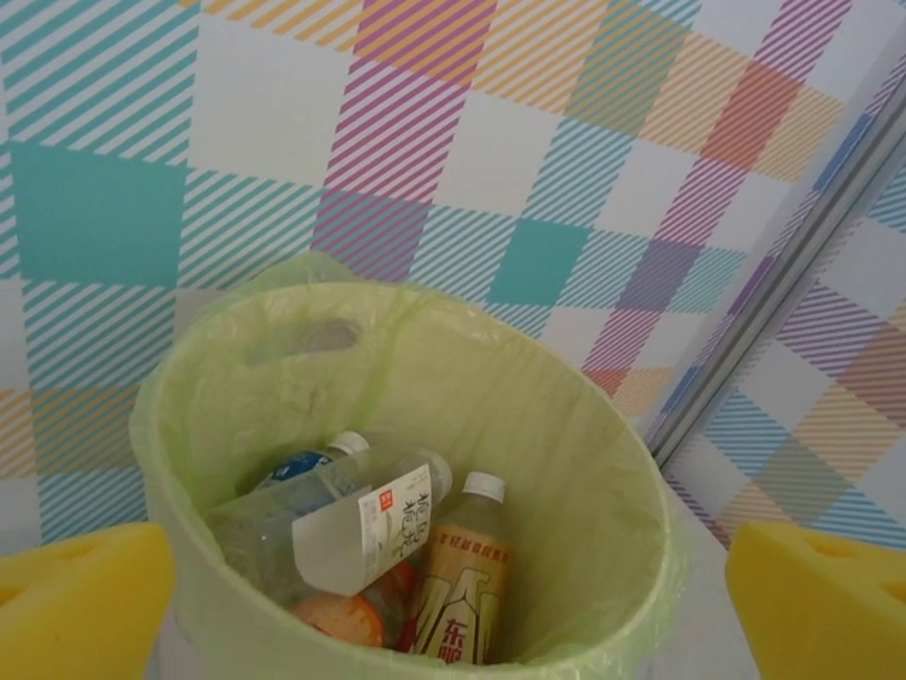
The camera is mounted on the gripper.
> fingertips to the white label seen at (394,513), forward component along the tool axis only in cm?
19.2 centimeters
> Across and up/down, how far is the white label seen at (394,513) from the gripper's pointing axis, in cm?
3.1 centimeters to the left, 17.1 centimeters down
